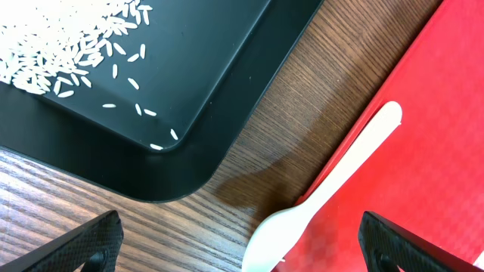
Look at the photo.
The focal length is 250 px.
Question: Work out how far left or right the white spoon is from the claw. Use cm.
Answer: 2.3 cm right.

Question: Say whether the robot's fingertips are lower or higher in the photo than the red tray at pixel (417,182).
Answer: Lower.

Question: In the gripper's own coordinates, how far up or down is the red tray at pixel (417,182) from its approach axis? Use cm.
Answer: 5.9 cm down.

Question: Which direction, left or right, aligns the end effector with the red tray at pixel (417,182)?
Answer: Right.

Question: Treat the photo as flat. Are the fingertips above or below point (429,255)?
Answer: Above.

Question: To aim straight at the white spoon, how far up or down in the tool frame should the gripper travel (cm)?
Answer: 4.4 cm down.

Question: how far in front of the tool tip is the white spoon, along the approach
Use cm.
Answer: 3.7 cm.

